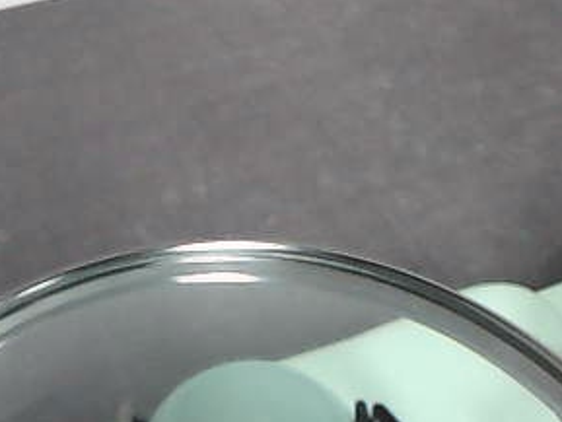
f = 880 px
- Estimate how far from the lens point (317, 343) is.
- The depth is 18 centimetres.
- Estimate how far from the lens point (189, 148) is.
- The depth is 54 centimetres.
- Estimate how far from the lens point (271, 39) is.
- The depth is 61 centimetres.
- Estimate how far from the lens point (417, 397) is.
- The depth is 17 centimetres.
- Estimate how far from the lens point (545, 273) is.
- The depth is 49 centimetres.
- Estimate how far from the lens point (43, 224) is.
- The depth is 49 centimetres.
